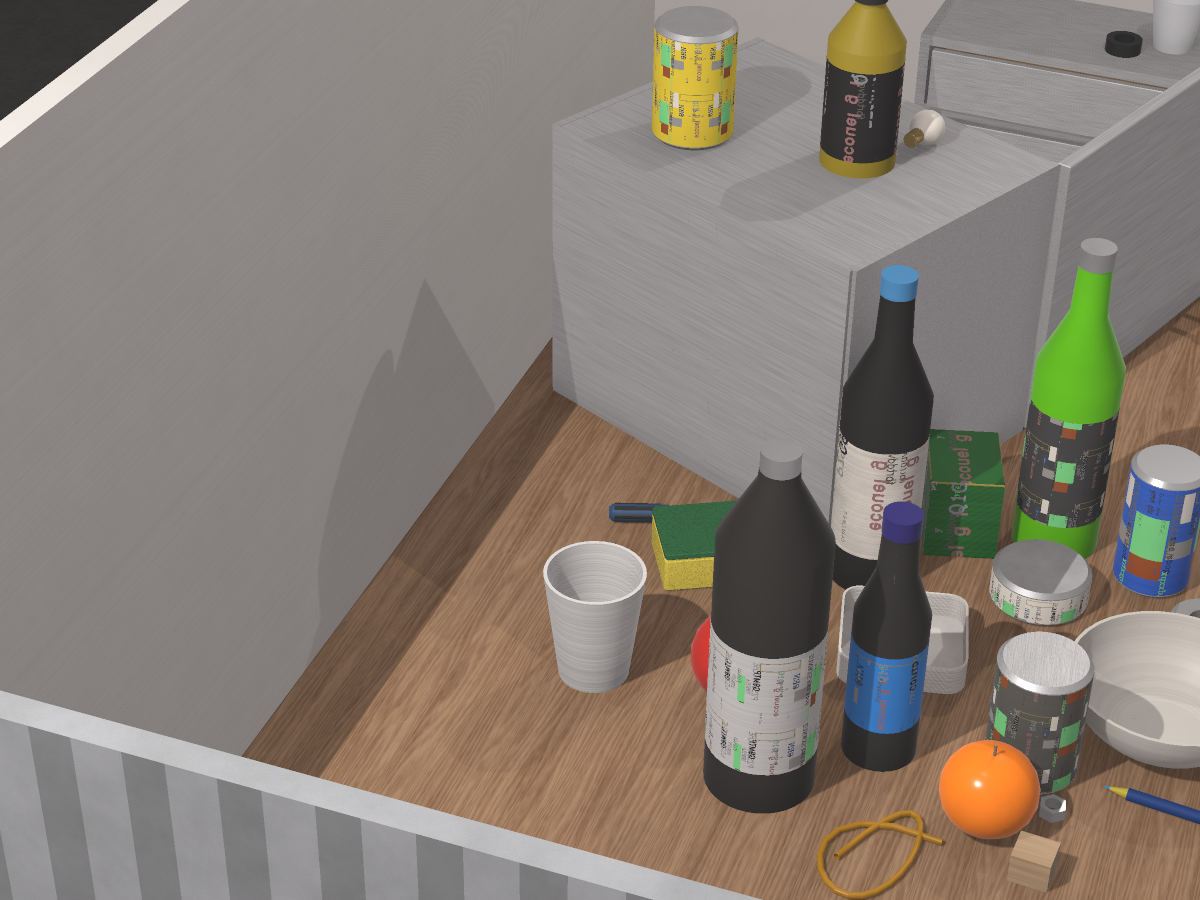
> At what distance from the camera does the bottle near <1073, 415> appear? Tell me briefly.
Around 1.96 meters.
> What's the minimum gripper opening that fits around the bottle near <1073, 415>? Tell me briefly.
0.07 meters, roughly.
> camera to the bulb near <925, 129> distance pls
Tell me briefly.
Somewhere near 2.06 meters.
